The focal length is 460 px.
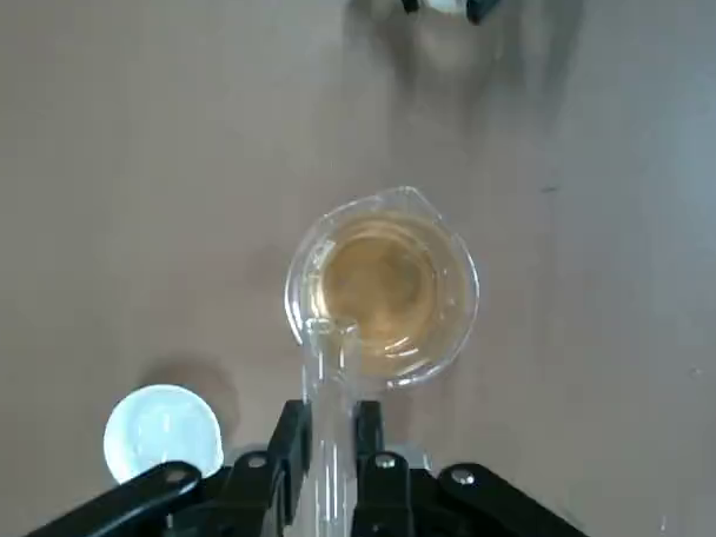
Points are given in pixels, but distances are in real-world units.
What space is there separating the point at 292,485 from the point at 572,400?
0.737 ft

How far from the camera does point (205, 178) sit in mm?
282

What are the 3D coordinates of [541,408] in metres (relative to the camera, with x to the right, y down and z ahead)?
(0.115, 0.088, 0.283)

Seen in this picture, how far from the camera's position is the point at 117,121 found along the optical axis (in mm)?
282

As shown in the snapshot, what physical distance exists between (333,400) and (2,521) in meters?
0.278

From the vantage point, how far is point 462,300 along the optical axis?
278 millimetres

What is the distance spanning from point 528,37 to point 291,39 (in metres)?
0.147

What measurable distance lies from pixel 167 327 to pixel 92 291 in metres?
0.052

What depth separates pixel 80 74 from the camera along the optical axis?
282 millimetres

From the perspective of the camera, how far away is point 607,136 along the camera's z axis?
0.935 feet

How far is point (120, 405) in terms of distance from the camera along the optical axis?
0.258 metres

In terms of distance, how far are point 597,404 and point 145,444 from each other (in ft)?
0.900

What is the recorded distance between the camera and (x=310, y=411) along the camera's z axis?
0.490 feet

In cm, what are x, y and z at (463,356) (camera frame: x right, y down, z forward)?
(6.5, 5.5, 28.3)

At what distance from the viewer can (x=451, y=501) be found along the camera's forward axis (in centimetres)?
9.8

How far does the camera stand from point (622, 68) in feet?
0.937

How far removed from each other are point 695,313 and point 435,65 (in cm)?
22.6

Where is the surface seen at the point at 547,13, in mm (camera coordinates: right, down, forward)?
(118, -159, 285)
